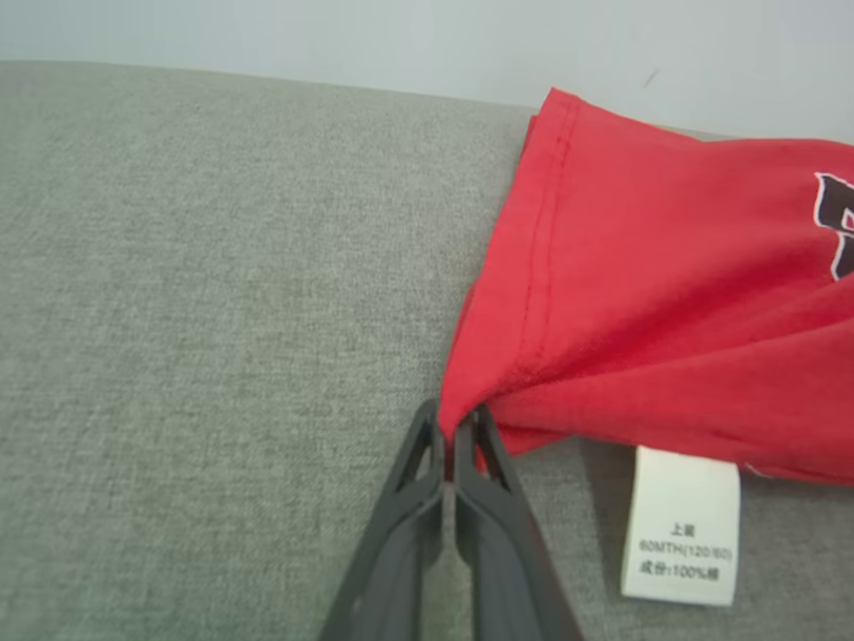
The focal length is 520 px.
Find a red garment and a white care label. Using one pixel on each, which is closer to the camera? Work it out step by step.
Red garment: at (805, 308), depth ≈ 16.5 cm
White care label: at (679, 569), depth ≈ 11.0 cm
Compare the depths: 11.0 < 16.5
Closer to the camera: white care label
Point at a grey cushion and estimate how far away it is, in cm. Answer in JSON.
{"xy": [123, 266], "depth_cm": 15.8}
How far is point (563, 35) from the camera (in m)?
0.480
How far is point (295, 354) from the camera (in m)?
0.143
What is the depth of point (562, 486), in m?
0.129
